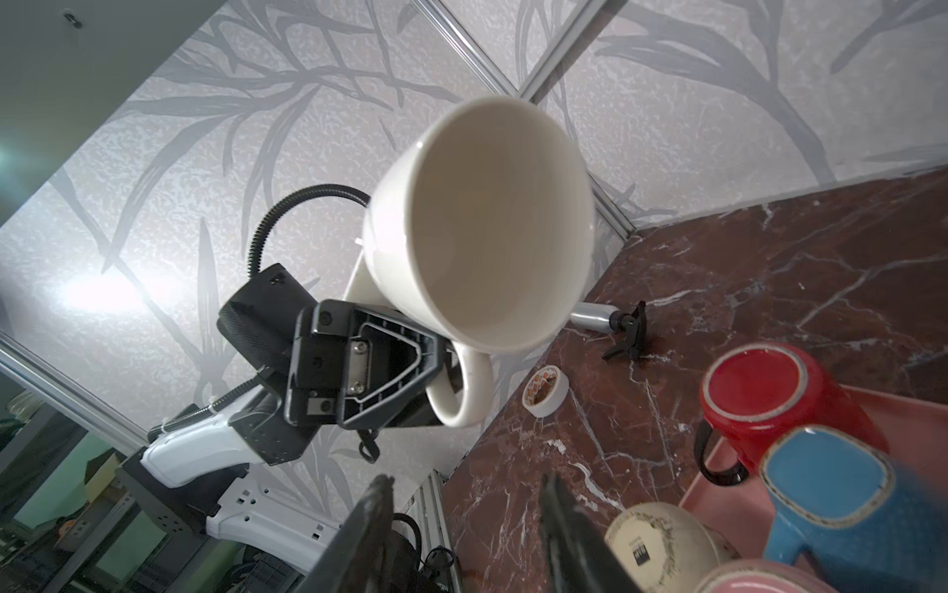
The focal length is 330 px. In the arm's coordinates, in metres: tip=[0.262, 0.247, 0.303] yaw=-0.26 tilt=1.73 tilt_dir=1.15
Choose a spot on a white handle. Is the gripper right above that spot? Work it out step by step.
White handle: at (465, 412)
Where the gripper would land: below the image
Gap right in the image: about 0.001 m
Gap up in the image: about 0.039 m
Image right, in the arm's axes = (cos(yaw), sin(yaw)) = (cos(-0.26), sin(-0.26)) = (0.966, -0.257)
Image up, in the arm's axes = (-sin(yaw), cos(yaw)) = (0.257, 0.966)
Move = gap right * image right + gap up * image up = 0.001 * (0.966, -0.257) + 0.039 * (0.257, 0.966) = (0.011, 0.037) m
Goal = tip + move = (0.262, 0.247) + (0.011, 0.037) = (0.273, 0.284) m
Length of the move = sqrt(0.011^2 + 0.037^2) = 0.039 m
Lined up (within 0.02 m)? 0.039 >= 0.02, so no
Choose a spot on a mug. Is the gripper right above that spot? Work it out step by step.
Mug: at (768, 390)
Where the gripper would land: below the image
Gap right in the image: about 0.127 m
Gap up in the image: about 0.149 m
Image right, in the arm's axes = (cos(yaw), sin(yaw)) = (cos(-0.26), sin(-0.26)) = (0.966, -0.257)
Image up, in the arm's axes = (-sin(yaw), cos(yaw)) = (0.257, 0.966)
Move = gap right * image right + gap up * image up = 0.127 * (0.966, -0.257) + 0.149 * (0.257, 0.966) = (0.161, 0.111) m
Goal = tip + move = (0.262, 0.247) + (0.161, 0.111) = (0.423, 0.358) m
Length of the move = sqrt(0.161^2 + 0.111^2) = 0.196 m
Lined up (within 0.02 m)? 0.196 >= 0.02, so no
